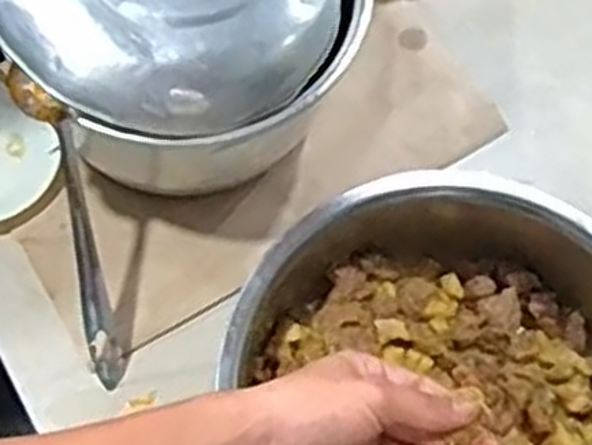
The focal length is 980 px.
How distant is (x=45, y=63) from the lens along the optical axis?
0.588m

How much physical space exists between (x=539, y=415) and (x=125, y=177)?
0.343 meters

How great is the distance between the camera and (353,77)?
2.675 ft

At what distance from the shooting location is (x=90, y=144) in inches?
28.69

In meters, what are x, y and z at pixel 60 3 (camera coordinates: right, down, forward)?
(-0.150, -0.140, 0.614)

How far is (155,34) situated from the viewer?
58.9 cm

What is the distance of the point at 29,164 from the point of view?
753 millimetres

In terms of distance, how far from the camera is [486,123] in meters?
0.809

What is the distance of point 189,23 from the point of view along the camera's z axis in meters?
0.599

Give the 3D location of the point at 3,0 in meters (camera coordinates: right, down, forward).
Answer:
(-0.183, -0.139, 0.601)

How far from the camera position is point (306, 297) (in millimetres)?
697

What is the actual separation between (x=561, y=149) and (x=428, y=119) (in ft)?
0.364

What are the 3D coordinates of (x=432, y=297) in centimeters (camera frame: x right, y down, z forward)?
(9.6, 5.3, 69.9)

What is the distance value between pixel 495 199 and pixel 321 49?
0.151m

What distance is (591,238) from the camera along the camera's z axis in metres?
0.629

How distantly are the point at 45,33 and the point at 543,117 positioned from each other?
42.1 cm

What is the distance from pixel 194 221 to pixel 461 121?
9.29 inches
